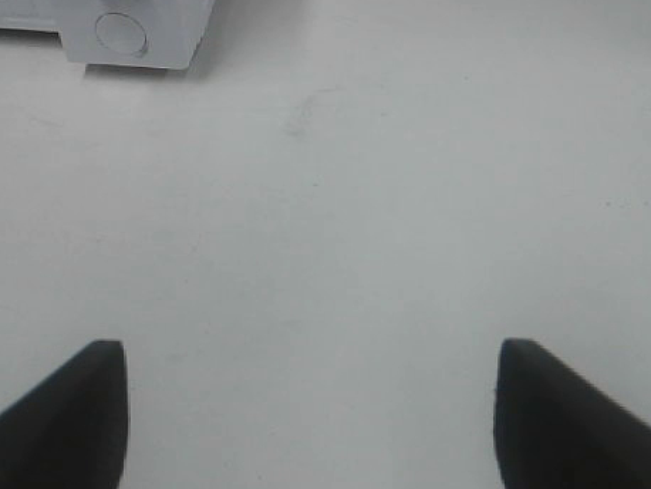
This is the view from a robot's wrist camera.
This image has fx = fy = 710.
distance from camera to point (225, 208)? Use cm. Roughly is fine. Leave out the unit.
45
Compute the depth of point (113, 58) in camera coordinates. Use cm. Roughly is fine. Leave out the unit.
51
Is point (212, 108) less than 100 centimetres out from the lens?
Yes
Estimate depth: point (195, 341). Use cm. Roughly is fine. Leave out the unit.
40
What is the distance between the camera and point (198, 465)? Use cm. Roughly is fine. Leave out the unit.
35
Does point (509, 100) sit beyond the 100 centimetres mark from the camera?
No
